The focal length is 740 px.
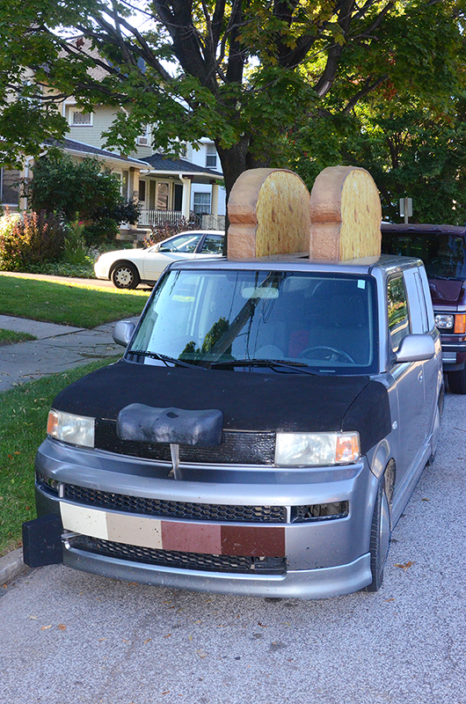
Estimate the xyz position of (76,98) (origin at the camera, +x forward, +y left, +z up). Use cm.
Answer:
(1121, 238, 384)

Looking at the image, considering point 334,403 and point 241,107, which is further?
point 241,107

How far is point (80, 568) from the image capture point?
3.69 metres

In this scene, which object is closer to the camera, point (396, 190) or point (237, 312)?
point (237, 312)

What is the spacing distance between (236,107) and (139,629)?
790 centimetres

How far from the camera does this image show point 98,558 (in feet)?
11.9

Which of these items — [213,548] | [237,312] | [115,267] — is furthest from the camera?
[115,267]

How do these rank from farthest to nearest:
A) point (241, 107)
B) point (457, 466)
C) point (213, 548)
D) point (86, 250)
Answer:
1. point (86, 250)
2. point (241, 107)
3. point (457, 466)
4. point (213, 548)

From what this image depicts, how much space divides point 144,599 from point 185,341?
153cm

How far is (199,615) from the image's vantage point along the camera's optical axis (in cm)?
376

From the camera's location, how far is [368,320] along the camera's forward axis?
14.4 ft

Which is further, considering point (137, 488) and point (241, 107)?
point (241, 107)

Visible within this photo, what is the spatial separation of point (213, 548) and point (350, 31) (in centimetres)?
1027

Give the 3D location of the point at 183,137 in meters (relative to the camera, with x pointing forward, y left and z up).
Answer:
(8.84, 0.59, 2.55)

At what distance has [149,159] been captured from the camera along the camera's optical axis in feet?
122

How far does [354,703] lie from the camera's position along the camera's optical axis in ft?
9.86

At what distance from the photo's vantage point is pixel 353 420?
3.47m

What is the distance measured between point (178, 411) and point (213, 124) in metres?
6.25

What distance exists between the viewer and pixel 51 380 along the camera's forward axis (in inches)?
330

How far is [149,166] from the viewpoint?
35.0 meters

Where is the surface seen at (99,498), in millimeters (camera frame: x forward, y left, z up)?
(3629, 653, -717)

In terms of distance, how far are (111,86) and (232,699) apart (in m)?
8.99

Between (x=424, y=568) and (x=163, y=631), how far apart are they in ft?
5.42
